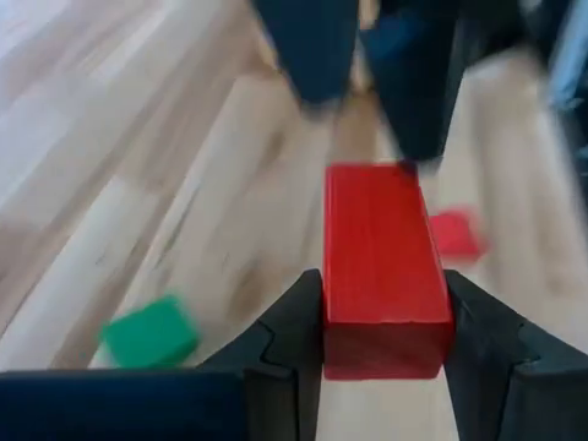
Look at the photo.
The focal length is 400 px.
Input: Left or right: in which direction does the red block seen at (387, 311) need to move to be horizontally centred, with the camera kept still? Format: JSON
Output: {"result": "left"}
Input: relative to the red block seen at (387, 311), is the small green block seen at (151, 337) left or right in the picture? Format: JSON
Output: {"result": "left"}
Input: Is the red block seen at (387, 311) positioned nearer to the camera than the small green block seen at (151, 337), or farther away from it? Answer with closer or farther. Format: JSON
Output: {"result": "closer"}
